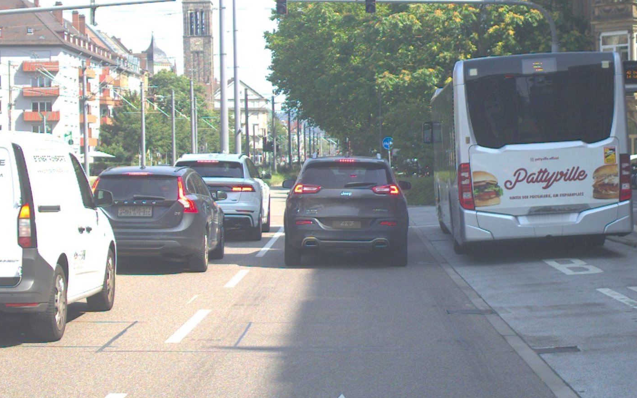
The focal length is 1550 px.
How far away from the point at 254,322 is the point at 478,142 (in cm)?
816

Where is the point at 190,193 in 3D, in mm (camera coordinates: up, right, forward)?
(78, -1726, 21002)

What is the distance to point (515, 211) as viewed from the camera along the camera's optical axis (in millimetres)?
22444

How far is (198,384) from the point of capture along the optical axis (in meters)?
10.8

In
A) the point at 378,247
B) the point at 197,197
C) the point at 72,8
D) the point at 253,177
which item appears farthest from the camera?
the point at 72,8

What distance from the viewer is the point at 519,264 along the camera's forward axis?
2284cm

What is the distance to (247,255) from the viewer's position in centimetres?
2520

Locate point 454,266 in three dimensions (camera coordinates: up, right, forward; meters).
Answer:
(-0.99, 1.99, 22.77)

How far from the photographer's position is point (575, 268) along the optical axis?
2124cm

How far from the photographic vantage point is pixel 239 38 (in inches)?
2408

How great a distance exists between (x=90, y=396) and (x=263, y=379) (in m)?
1.41

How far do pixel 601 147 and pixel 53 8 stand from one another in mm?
20763

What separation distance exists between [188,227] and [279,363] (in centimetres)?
925

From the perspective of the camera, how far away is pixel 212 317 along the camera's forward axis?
50.5 ft

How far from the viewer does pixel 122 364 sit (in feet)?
38.9

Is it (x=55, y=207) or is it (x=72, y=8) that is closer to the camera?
(x=55, y=207)

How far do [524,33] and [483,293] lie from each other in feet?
196

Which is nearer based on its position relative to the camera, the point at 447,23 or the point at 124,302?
the point at 124,302

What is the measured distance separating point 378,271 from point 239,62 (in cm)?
4010

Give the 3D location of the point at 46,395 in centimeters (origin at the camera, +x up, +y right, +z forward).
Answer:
(-129, -180, 1032)

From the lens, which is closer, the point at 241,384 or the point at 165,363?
the point at 241,384

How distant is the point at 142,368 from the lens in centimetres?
1167

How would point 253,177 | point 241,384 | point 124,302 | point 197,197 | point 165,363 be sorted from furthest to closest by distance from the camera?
point 253,177
point 197,197
point 124,302
point 165,363
point 241,384
